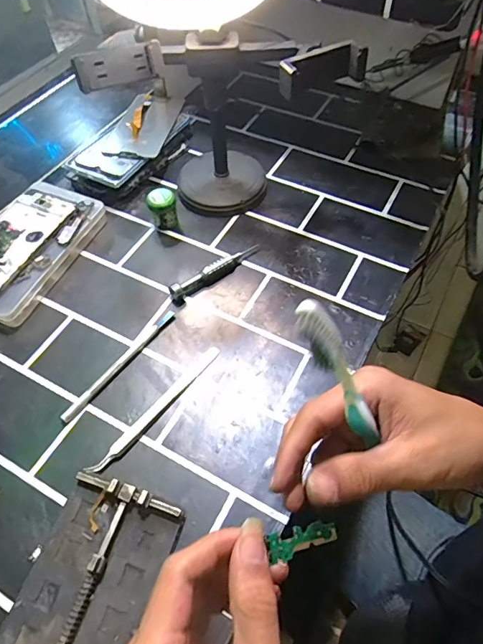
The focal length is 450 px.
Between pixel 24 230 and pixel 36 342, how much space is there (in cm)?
12.8

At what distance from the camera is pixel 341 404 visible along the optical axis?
0.24m

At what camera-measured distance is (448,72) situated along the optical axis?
1.923ft

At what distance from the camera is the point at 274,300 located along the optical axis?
0.46 meters

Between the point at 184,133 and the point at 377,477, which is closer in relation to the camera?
the point at 377,477

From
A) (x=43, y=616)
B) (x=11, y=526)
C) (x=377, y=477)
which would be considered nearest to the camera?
(x=377, y=477)

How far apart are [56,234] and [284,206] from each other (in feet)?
0.85

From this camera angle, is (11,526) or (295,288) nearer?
(11,526)

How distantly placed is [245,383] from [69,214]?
0.888 ft

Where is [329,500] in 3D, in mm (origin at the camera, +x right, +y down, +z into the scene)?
(43, 87, 220)

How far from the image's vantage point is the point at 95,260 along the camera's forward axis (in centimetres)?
48.9

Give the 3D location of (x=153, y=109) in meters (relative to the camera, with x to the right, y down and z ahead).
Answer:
(-0.123, -0.299, 0.628)

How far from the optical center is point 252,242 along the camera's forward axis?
49.9 cm

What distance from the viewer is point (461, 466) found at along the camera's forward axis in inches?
9.15

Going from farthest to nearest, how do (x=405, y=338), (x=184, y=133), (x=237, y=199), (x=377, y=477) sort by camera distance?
(x=405, y=338), (x=184, y=133), (x=237, y=199), (x=377, y=477)

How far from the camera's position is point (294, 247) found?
19.46 inches

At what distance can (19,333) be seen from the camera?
0.44 meters

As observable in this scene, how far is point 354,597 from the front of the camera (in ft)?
1.73

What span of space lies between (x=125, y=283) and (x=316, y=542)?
1.074ft

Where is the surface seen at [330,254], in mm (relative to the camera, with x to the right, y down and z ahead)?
(97, -73, 490)

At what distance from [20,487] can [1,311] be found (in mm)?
167

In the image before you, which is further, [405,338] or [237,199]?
[405,338]

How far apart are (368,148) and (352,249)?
6.52 inches
